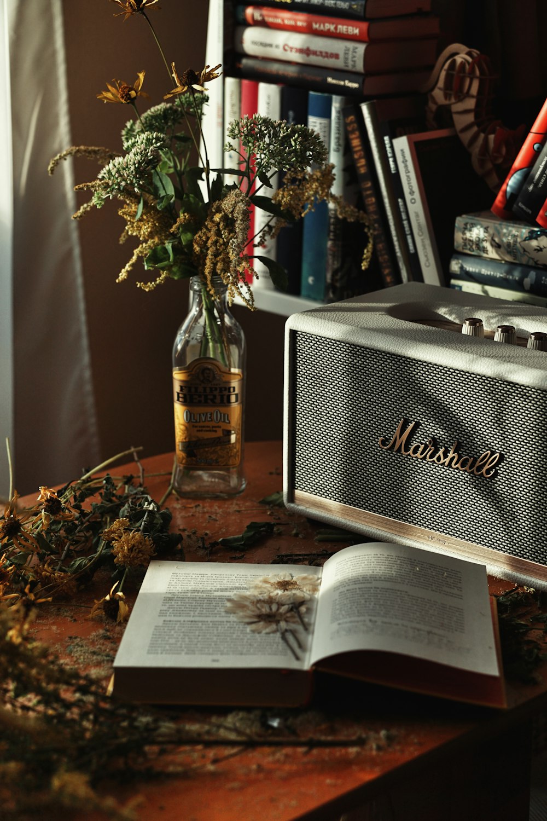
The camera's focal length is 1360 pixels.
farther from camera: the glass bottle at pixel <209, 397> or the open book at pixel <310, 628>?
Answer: The glass bottle
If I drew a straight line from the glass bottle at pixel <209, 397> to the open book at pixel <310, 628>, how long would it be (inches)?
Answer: 12.1 inches
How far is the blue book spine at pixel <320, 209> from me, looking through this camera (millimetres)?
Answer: 1346 millimetres
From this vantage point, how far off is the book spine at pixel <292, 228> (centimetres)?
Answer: 137.5 centimetres
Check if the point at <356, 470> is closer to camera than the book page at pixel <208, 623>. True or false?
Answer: False
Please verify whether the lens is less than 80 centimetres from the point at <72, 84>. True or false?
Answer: False
